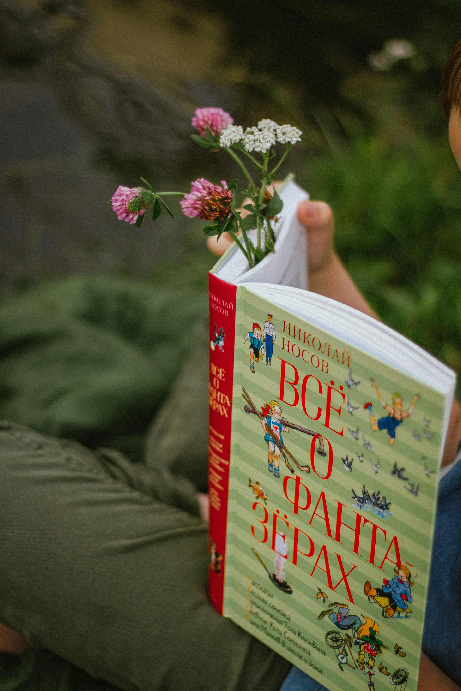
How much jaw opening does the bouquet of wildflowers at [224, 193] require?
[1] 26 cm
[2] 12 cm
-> 2
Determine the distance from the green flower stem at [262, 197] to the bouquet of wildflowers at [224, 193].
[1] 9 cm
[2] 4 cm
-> 2
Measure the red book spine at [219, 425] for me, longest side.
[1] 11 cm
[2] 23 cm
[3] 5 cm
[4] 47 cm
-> 2
